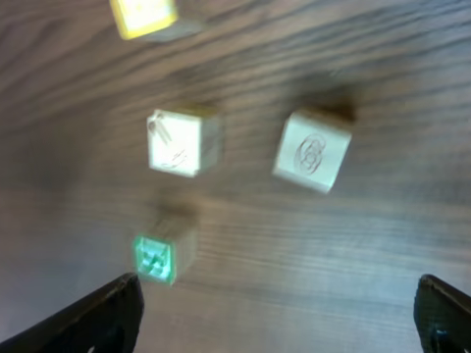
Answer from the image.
Sweeping a ruler's edge top-to-bottom across the picture, which object does it meet first, the yellow-lettered end block seen at x=145, y=16 or the cream wooden cube seen at x=317, y=135?
The yellow-lettered end block.
If a waterline drawn on the image rose steadily from its bottom edge, which of the cream wooden cube seen at x=317, y=135 or the yellow-lettered end block seen at x=145, y=16 would it reach last?
The yellow-lettered end block.
If something is placed just left of the yellow-lettered end block seen at x=145, y=16 in the picture, is it on the side of the yellow-lettered end block seen at x=145, y=16 that faces the cream wooden cube seen at x=317, y=135?
No.
